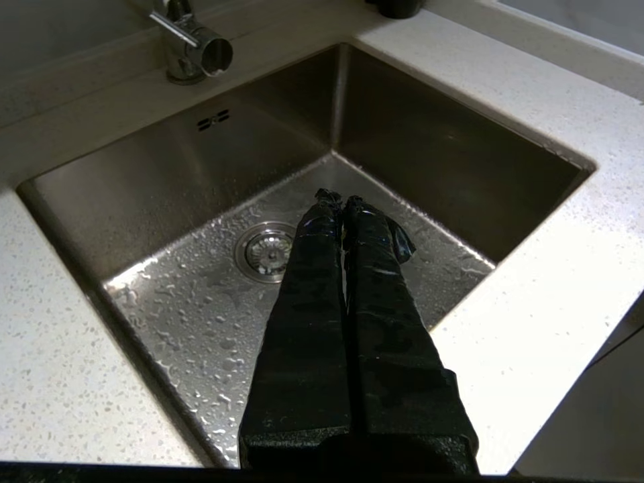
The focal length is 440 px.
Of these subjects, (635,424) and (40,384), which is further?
(635,424)

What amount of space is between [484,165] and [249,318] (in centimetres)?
37.9

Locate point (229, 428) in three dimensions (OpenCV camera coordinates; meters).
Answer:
(-0.105, 0.214, 0.490)

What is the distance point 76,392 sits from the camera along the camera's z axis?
1.004ft

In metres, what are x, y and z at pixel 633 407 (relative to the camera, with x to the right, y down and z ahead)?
(0.456, 0.244, 0.658)

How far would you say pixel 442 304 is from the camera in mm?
630

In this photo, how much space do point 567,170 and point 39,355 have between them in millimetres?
569

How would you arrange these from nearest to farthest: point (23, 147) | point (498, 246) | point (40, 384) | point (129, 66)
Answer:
point (40, 384), point (23, 147), point (129, 66), point (498, 246)

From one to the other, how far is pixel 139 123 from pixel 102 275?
21.8 centimetres

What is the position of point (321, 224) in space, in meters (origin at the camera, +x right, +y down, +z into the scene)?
(0.000, -0.005, 0.131)

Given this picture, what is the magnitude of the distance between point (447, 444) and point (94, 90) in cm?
60.8

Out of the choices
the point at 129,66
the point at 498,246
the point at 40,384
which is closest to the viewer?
the point at 40,384

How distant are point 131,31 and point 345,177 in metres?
0.396

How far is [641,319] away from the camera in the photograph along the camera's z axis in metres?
0.573

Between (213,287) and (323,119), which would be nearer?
(213,287)

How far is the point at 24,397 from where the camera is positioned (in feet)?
0.990

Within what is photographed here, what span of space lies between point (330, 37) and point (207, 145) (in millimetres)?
254

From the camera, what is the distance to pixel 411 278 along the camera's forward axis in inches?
25.83

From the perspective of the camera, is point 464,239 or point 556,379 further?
point 464,239

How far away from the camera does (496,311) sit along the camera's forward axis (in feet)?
1.214

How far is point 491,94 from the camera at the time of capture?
580 mm

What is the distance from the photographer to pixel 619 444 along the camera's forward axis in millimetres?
715

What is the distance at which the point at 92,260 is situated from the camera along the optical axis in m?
0.563
